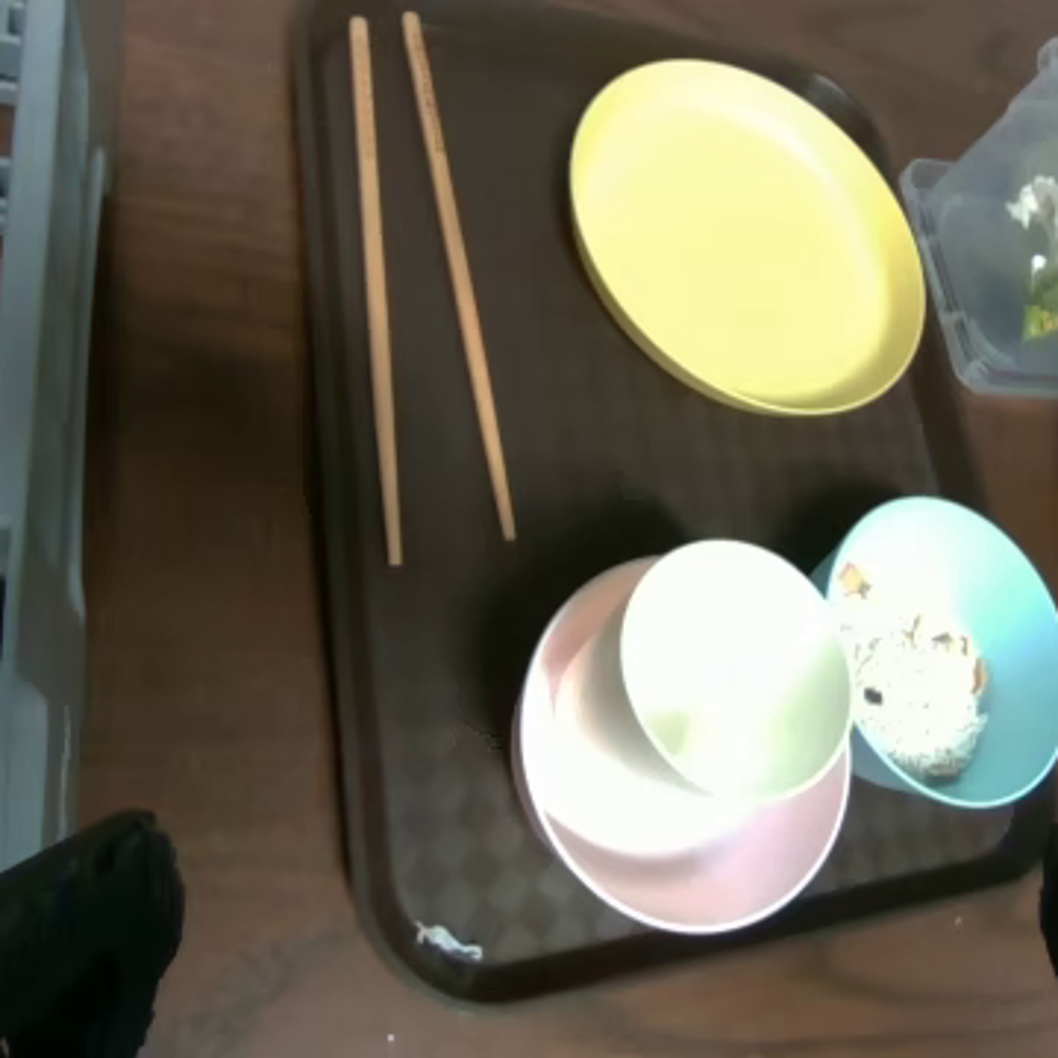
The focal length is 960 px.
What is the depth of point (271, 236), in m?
0.357
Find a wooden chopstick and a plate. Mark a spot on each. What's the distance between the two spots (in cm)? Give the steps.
Wooden chopstick: at (501, 495), depth ≈ 35.7 cm
Plate: at (745, 230), depth ≈ 45.1 cm
Gap across the image ≈ 16.6 cm
Depth gap = 45.1 − 35.7 = 9.4 cm
Distance = √(gap across the image² + depth gap²) = √(16.6² + 9.4²) = 19.1 cm
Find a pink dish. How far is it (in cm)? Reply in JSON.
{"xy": [709, 886], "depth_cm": 30.9}
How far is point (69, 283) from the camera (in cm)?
25.5
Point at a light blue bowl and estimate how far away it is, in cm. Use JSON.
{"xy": [933, 553], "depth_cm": 41.0}
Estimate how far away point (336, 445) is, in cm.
33.7
